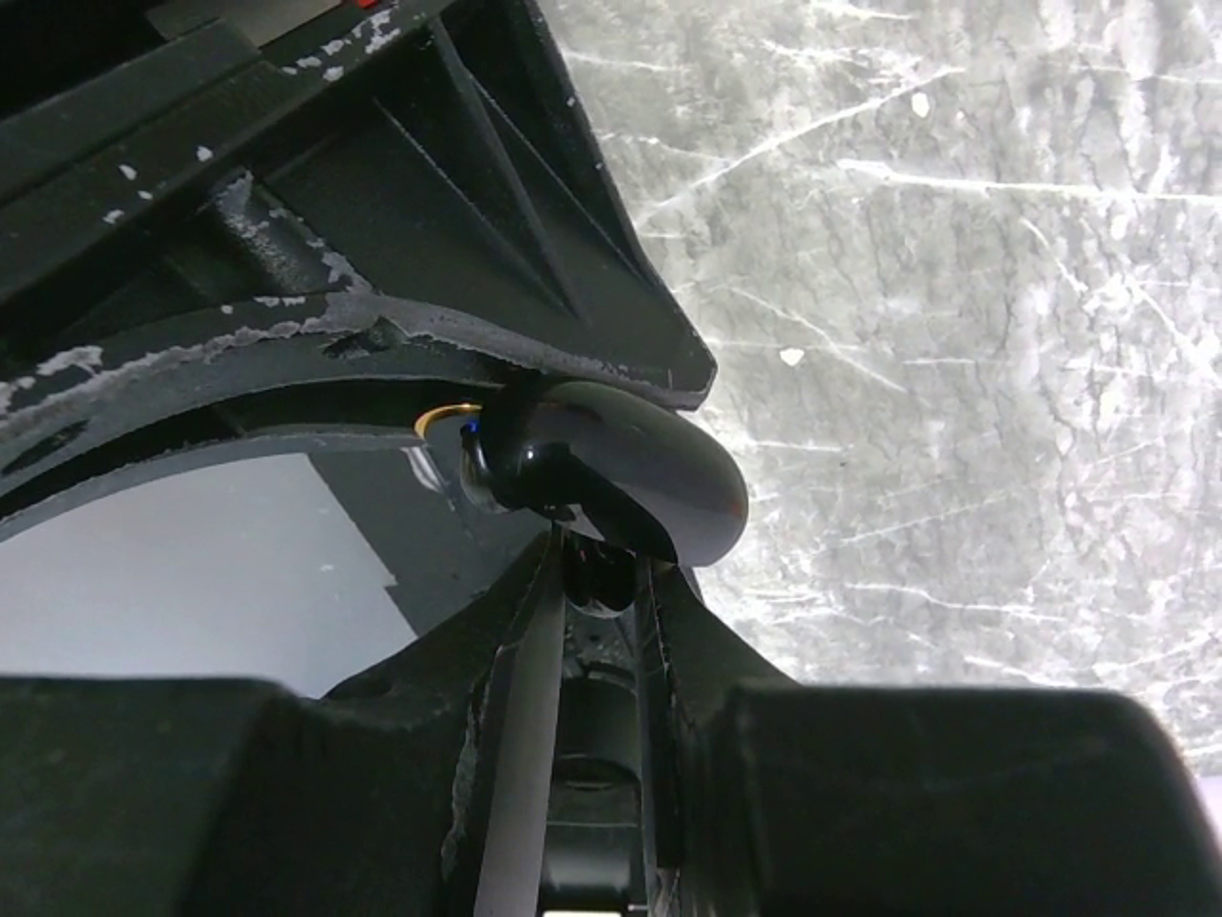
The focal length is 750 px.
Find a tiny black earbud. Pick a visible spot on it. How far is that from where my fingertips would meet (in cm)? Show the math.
Where the fingertips would meet: pixel (598, 547), depth ≈ 14.9 cm
Tiny black earbud: pixel (583, 453), depth ≈ 10.9 cm
Forward = object depth − fingertip depth = 10.9 − 14.9 = -4.0 cm
Right of the fingertips ≈ -0.1 cm
Down from the fingertips ≈ -1.9 cm
Distance = √(forward² + right² + down²) = √((-4.0)² + (-0.1)² + (-1.9)²) = 4.4 cm
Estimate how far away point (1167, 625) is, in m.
0.431
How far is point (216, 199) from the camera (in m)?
0.073
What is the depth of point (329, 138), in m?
0.097
